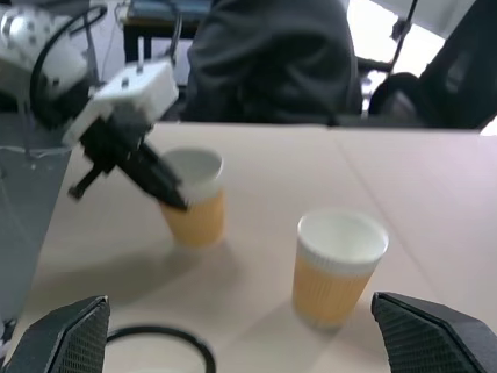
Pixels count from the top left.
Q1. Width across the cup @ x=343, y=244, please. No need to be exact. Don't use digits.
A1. Six centimetres.

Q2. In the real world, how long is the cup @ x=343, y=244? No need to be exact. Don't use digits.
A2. Ten centimetres.

